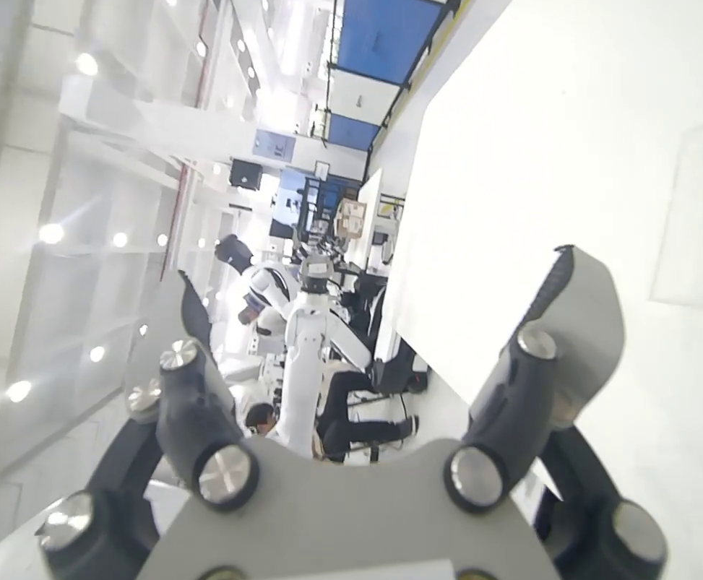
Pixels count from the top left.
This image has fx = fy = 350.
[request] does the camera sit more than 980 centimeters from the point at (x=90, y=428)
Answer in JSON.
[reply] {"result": false}
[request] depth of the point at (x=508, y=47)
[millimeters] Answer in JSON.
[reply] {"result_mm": 429}
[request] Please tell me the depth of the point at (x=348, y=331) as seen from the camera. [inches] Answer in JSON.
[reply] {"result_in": 86.9}
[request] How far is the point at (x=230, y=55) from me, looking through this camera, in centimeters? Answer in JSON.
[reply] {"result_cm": 524.7}
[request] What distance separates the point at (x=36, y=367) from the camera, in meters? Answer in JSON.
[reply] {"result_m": 3.906}
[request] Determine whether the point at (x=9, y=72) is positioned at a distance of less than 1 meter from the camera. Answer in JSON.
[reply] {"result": false}
